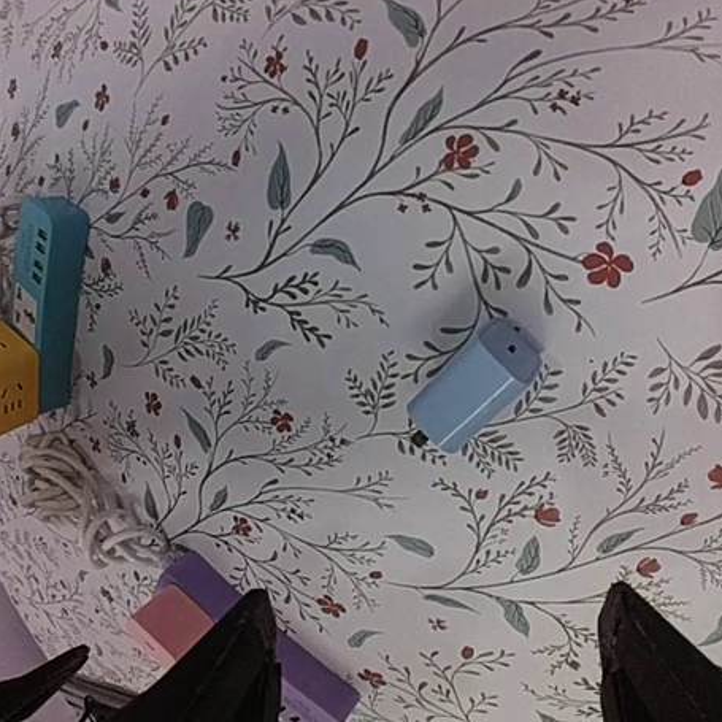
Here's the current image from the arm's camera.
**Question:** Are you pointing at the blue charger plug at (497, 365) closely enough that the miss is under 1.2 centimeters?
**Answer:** No

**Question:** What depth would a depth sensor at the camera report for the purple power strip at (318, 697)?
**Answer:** 29.4 centimeters

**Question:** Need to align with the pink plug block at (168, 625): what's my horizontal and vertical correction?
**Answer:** Left: 16.3 centimeters, down: 19.1 centimeters

